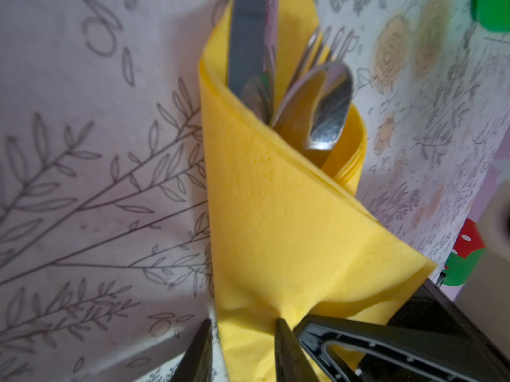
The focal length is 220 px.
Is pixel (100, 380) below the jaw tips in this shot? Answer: Yes.
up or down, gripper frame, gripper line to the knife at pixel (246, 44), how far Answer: 9.8 centimeters up.
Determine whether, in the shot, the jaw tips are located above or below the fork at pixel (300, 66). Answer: In the shot, the jaw tips are below the fork at pixel (300, 66).
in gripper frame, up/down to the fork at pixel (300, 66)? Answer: The fork at pixel (300, 66) is 9.4 centimeters up.
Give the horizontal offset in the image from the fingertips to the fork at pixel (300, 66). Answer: Around 2.0 centimeters to the right.
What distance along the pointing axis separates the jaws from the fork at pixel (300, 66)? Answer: 2.5 centimeters from the fingertips.
